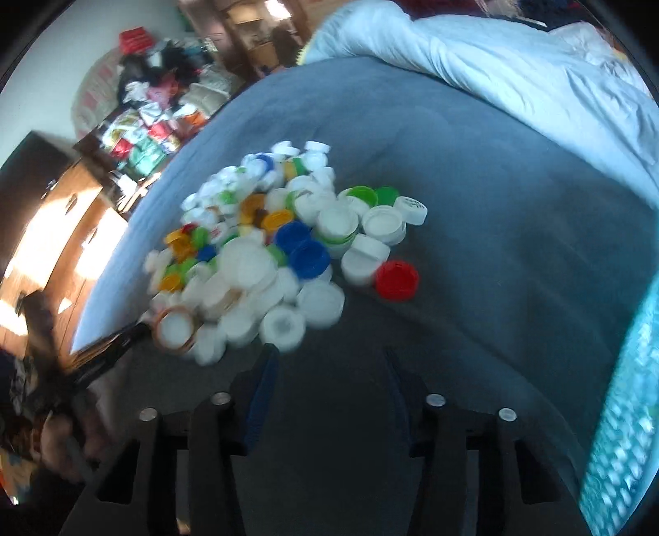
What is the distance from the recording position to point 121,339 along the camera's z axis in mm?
196

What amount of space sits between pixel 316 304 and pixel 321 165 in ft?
0.64

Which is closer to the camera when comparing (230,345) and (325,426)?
(325,426)

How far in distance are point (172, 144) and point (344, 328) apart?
1.50m

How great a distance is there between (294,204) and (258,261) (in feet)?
0.24

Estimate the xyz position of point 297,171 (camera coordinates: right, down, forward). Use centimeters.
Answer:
(-3.2, -14.0, 29.0)

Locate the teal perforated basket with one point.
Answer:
[622, 421]

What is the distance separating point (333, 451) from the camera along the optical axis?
135mm

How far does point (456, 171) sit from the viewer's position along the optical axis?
0.758ft

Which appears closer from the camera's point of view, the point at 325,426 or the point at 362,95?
the point at 325,426

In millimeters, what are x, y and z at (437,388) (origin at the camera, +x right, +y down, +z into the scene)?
(70, 63, 136)

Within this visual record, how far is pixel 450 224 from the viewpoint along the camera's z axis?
0.20 metres

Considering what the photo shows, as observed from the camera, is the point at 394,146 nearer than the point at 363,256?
No

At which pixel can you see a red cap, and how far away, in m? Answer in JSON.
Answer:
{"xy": [396, 278], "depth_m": 0.175}

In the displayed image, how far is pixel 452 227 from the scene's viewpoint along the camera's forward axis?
0.20 meters

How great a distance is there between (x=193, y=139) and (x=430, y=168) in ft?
2.51

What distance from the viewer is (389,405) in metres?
0.14

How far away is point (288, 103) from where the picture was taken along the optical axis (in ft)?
1.68

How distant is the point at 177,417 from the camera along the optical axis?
66 mm
